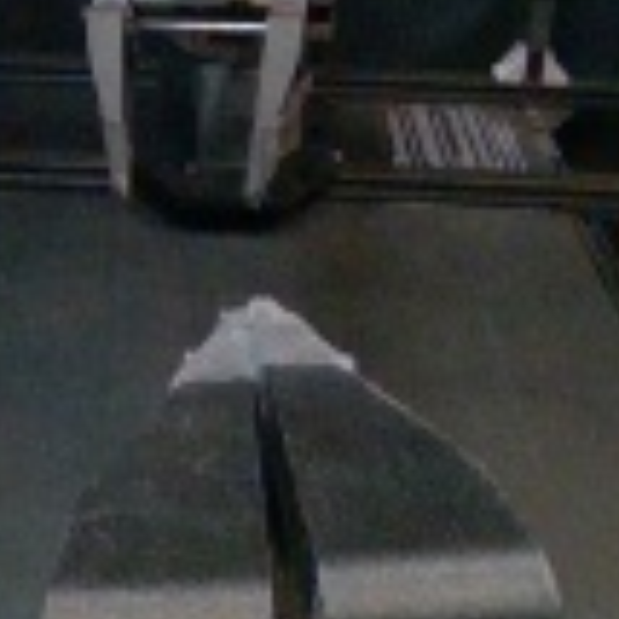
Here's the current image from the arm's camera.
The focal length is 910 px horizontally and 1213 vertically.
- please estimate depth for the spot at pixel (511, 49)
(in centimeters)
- Roughly 110cm.
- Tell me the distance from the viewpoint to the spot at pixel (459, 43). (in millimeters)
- Roughly 1090mm.
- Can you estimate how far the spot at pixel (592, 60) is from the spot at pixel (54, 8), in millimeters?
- Roughly 650mm.
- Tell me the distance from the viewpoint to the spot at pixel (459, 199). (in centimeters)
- Roughly 84cm.
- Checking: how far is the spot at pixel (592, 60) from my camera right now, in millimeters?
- Roughly 1121mm.
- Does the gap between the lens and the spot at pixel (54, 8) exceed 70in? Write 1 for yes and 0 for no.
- 0
